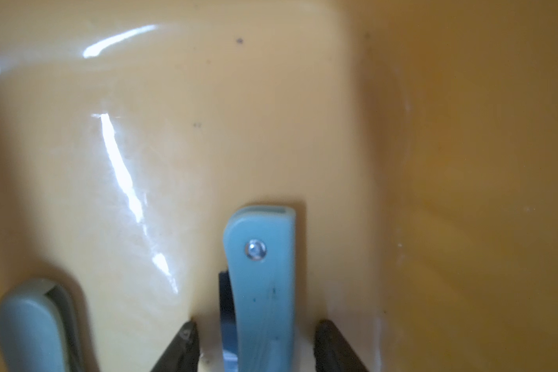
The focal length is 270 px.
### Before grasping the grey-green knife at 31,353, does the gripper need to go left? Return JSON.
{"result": true}

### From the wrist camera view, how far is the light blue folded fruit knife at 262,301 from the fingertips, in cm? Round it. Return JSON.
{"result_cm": 2}

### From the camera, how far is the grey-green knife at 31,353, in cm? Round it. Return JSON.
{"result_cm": 9}

